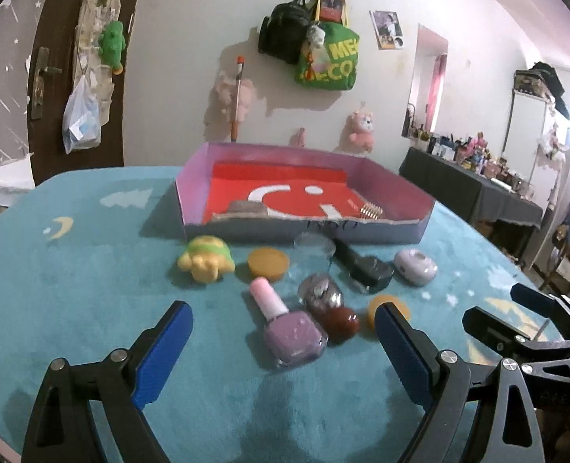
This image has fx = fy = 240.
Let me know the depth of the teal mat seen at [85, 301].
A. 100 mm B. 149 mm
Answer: B.
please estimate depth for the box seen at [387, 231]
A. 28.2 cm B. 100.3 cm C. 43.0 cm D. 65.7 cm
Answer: A.
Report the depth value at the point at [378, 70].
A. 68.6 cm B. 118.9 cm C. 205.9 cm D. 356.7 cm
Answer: B.
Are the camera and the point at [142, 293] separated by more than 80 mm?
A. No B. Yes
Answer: B.
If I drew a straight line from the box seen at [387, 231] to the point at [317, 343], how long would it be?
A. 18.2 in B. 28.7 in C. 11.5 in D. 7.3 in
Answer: D.
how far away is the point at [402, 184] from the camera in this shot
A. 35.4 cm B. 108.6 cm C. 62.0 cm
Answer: A.
